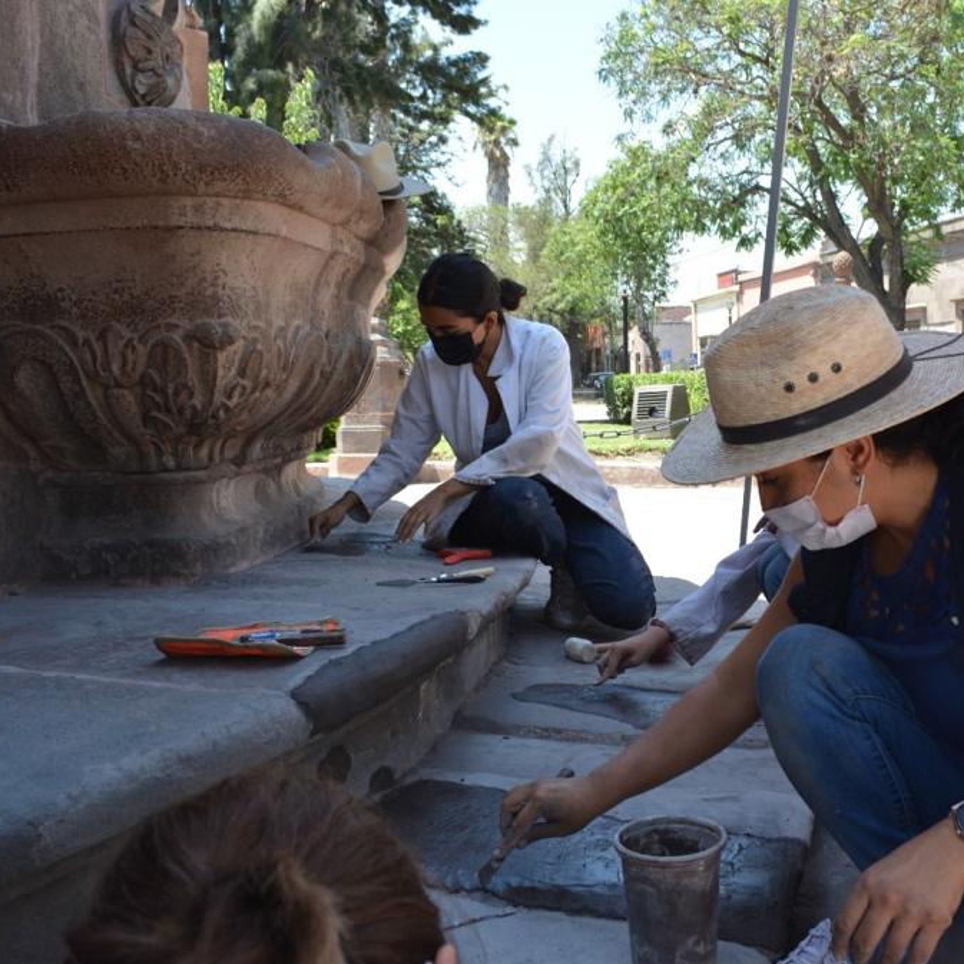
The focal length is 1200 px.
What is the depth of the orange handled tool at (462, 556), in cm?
354.5
